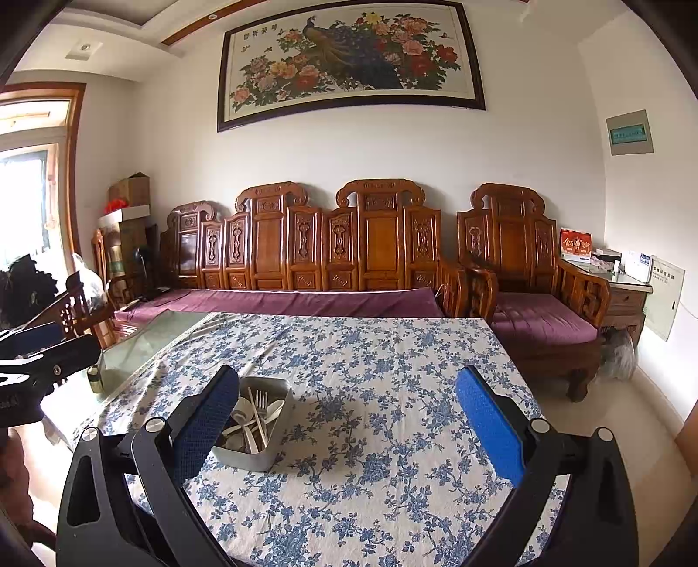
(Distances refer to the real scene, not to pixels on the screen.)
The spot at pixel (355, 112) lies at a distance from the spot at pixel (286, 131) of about 46cm.
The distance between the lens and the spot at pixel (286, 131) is 147cm.
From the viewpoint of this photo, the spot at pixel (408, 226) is 147cm away.
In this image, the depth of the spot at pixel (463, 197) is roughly 142cm.
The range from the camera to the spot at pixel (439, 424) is 45cm.
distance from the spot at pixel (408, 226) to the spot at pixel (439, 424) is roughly 121cm
